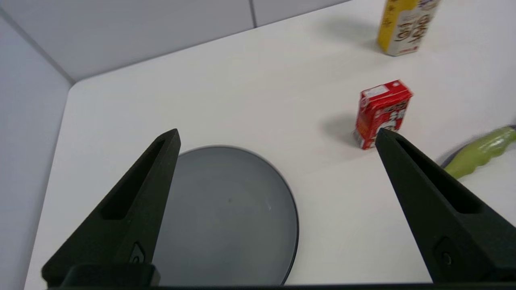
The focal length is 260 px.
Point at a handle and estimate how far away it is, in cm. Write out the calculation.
Pixel: (479, 151)
Opposite edges: (474, 140), (488, 161)
Size in the image = √((488 - 474)² + (161 - 140)²) = 25 px
Physical size ≈ 2.9 cm
Depth = focal length · physical size / size in the image = 260 · 2.9 / 25 = 30.2 cm
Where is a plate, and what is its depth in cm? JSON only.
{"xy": [226, 213], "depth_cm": 32.8}
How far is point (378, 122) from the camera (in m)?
0.31
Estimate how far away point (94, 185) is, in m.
0.39
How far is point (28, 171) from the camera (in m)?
0.39
